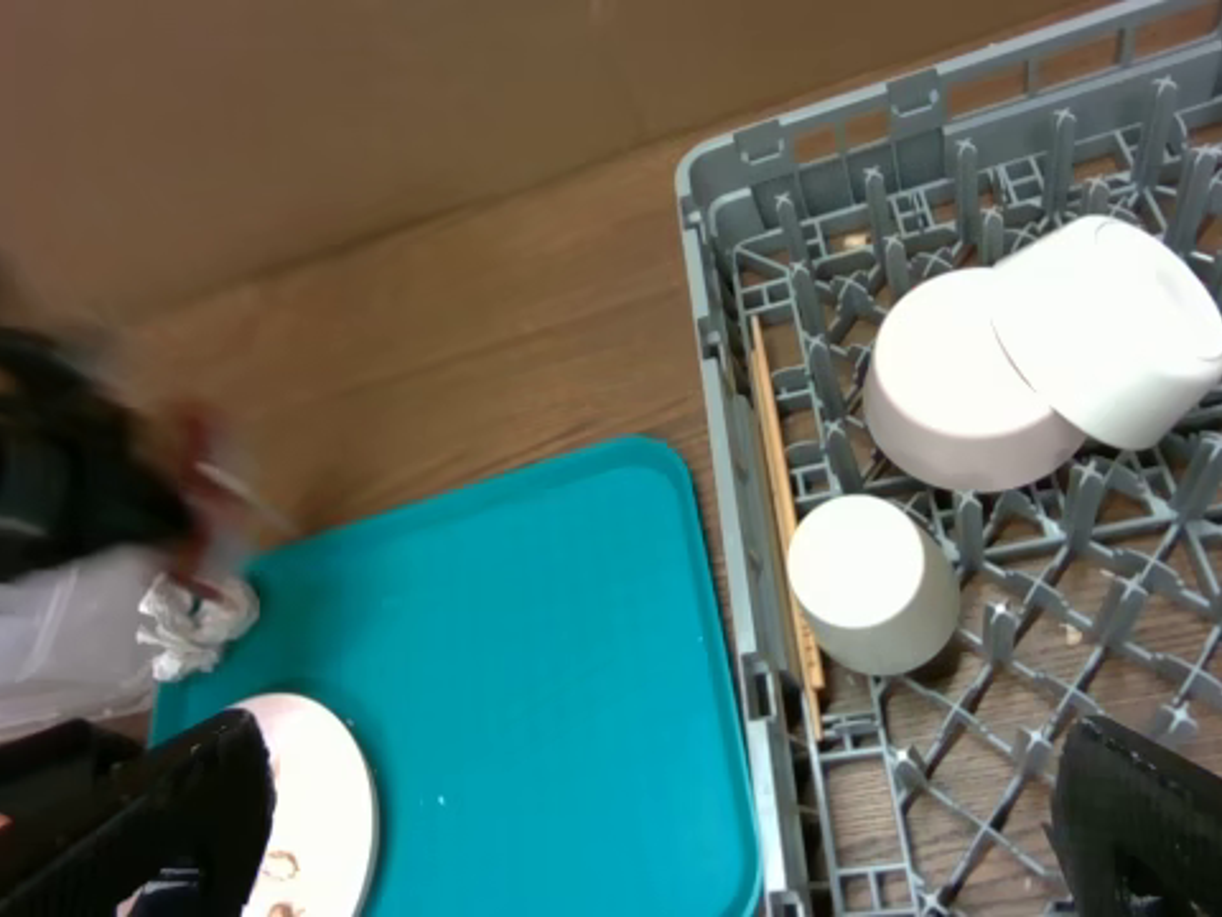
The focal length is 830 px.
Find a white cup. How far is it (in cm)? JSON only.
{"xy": [866, 569], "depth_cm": 33.8}
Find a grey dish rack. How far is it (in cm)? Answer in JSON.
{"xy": [1144, 632], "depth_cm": 40.5}
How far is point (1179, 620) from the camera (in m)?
0.40
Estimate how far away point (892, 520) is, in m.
0.34
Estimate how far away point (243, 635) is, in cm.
59.7
